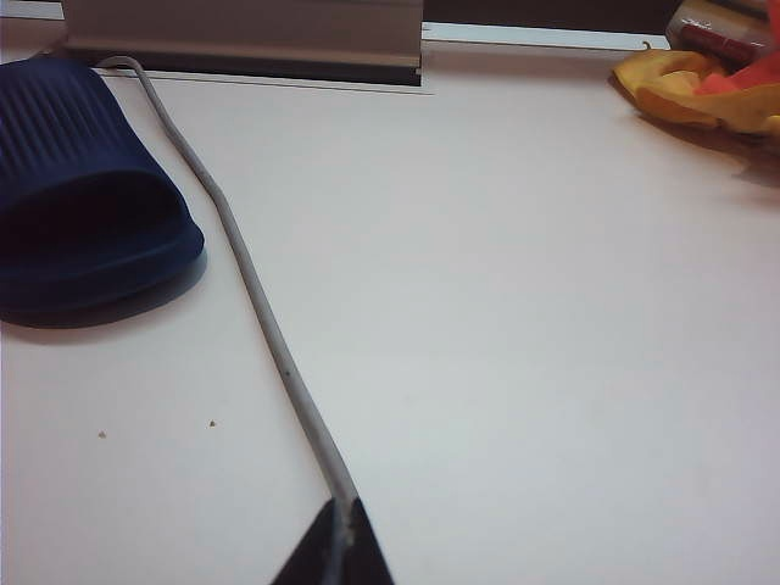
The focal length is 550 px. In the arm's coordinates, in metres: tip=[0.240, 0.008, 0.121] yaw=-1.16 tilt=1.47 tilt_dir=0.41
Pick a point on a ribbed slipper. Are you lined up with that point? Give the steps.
Ribbed slipper: at (85, 207)
Spot straight below the gripper: below the image
Gap right in the image ≈ -0.158 m
Gap up in the image ≈ 0.202 m
Image right, in the arm's axes = (cos(yaw), sin(yaw)) = (cos(-1.16), sin(-1.16)) = (0.399, -0.917)
Image up, in the arm's axes = (-sin(yaw), cos(yaw)) = (0.917, 0.399)
Move = gap right × image right + gap up × image up = -0.158 × (0.399, -0.917) + 0.202 × (0.917, 0.399) = (0.122, 0.225) m
Goal = tip + move = (0.240, 0.008) + (0.122, 0.225) = (0.362, 0.233) m
Distance to move = √(0.122² + 0.225²) = 0.256 m
Lined up (within 0.02 m)? 0.256 ≥ 0.02, so no
